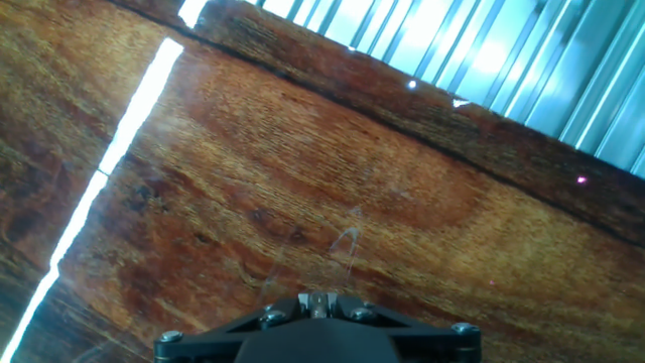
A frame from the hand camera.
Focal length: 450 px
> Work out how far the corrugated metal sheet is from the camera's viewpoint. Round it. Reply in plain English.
19 inches.
